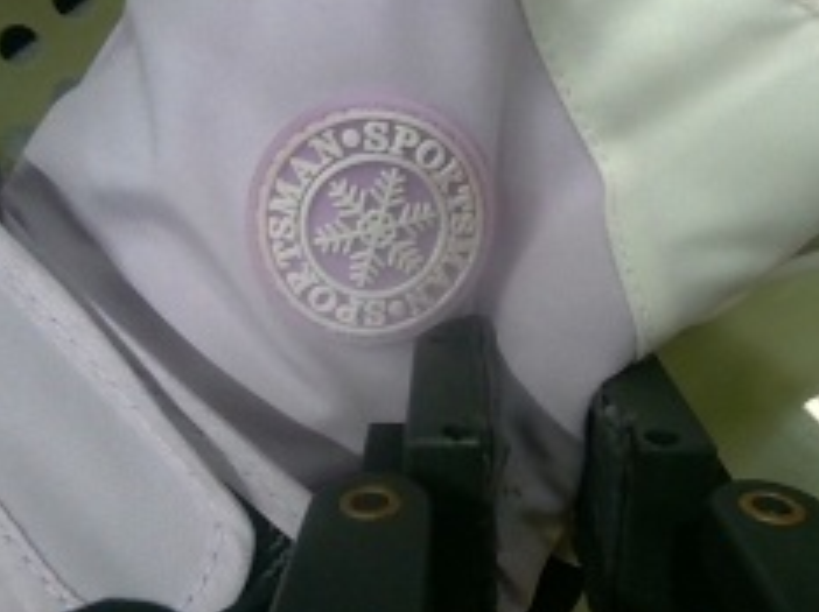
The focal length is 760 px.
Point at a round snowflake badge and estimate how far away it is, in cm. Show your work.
Location: (369, 225)
Edges: (257, 220), (484, 220)
Size in pixels = 484 - 257 = 227 px
True size ≈ 2.7 cm
Distance = focal length · true size / size in pixels = 760 · 2.7 / 227 = 9.0 cm
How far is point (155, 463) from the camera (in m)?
0.082
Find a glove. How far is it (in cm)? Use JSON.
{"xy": [687, 75], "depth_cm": 8.9}
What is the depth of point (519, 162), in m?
0.093
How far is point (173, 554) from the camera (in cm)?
8.1
